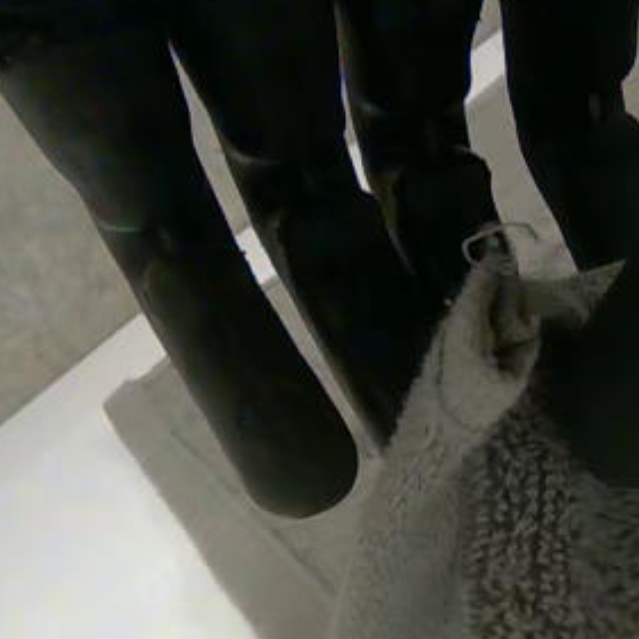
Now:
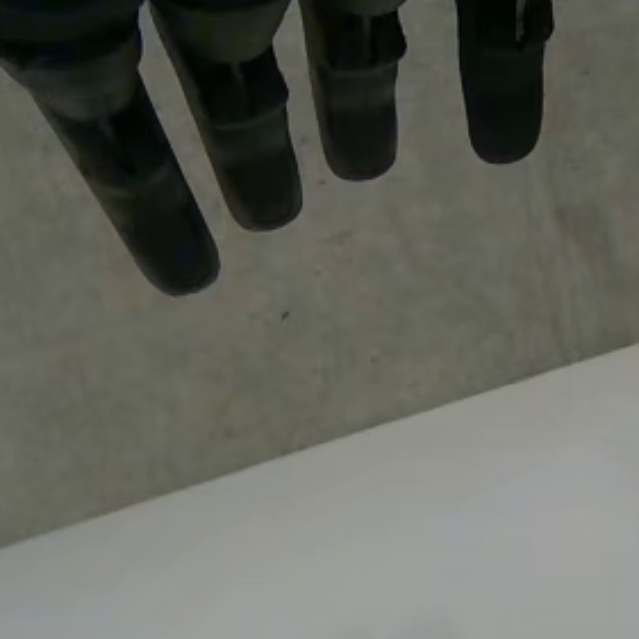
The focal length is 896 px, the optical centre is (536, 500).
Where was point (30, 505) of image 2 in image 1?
out of view
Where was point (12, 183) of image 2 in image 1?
out of view
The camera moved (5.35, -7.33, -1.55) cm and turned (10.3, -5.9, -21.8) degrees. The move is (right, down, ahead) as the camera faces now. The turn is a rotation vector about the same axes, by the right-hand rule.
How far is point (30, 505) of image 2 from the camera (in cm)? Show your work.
Same point in image 1: out of view, so can't triangulate
Depth: about 63.4 cm
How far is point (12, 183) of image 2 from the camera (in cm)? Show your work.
Same point in image 1: out of view, so can't triangulate
Depth: about 57.5 cm
